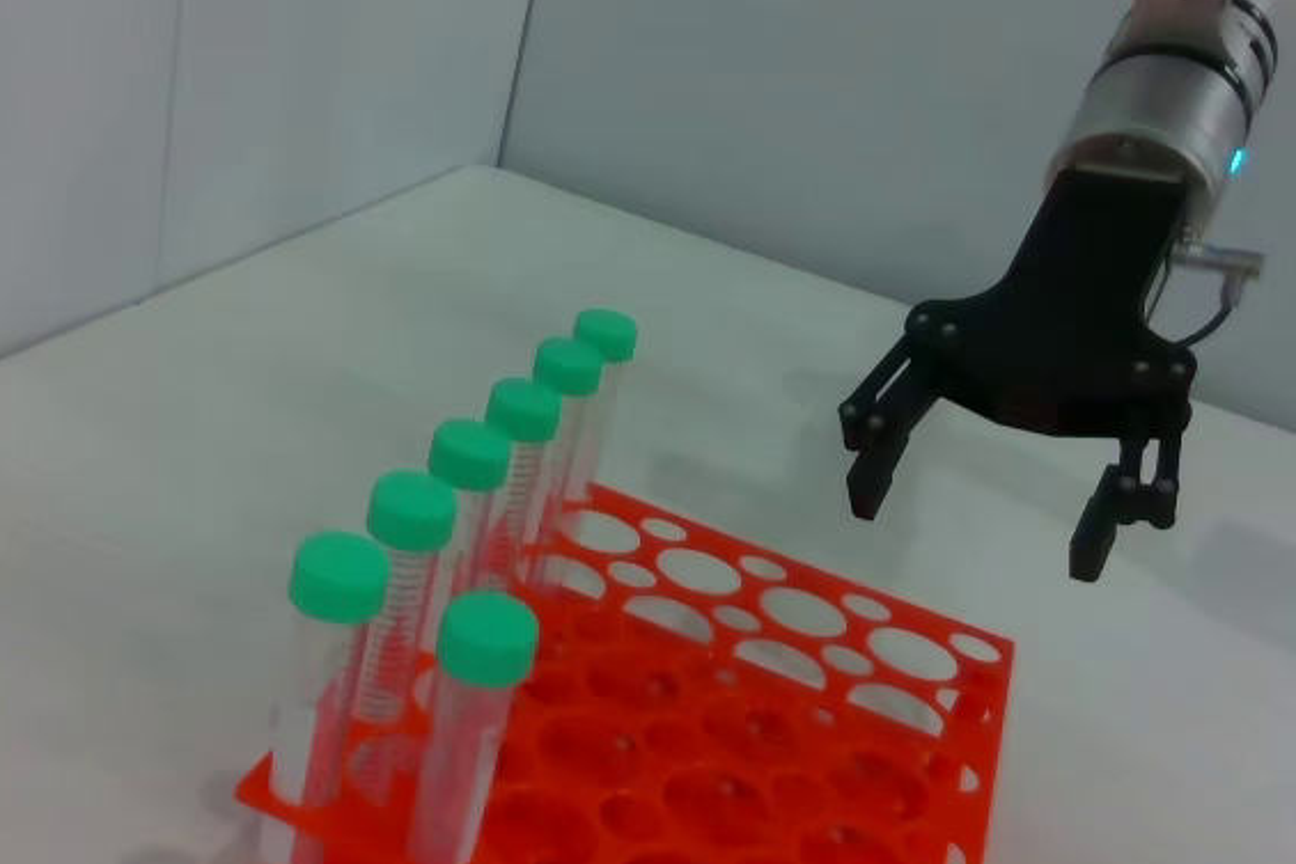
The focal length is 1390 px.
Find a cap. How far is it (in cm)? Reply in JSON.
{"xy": [340, 569], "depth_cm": 29.6}
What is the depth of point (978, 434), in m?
0.75
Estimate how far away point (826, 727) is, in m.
0.40
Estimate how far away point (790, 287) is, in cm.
88.3
